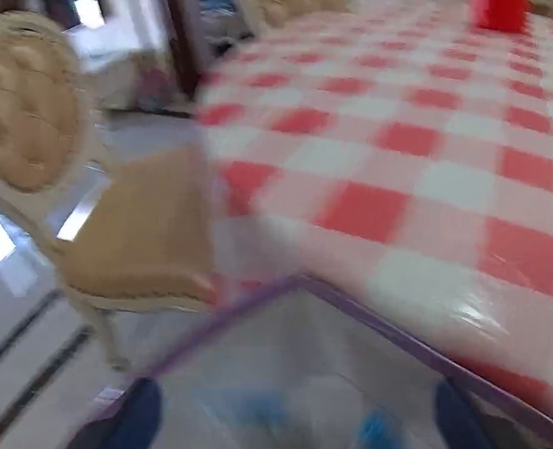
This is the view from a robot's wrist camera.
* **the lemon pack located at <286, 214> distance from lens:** lemon pack not found
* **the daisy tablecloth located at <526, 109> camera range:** can't see any daisy tablecloth
